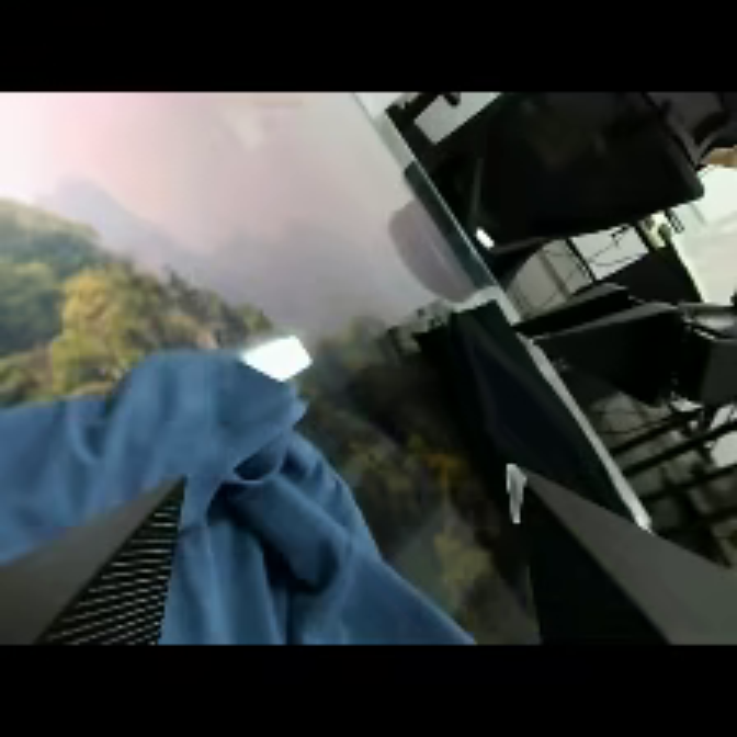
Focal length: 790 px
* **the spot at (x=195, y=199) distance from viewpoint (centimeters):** 70.8
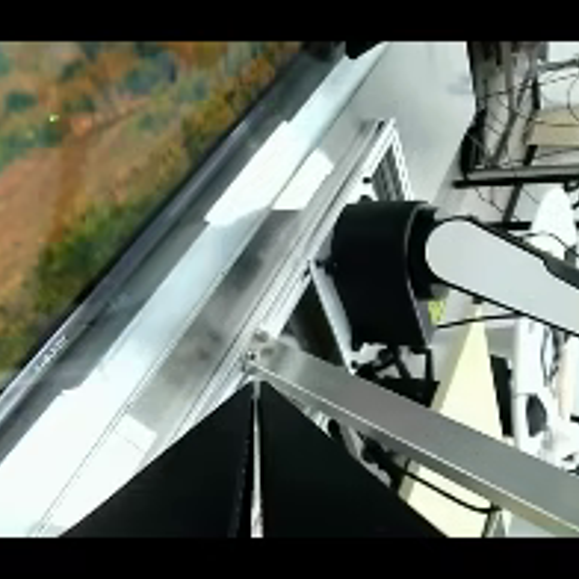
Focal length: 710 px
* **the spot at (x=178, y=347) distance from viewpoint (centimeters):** 49.3
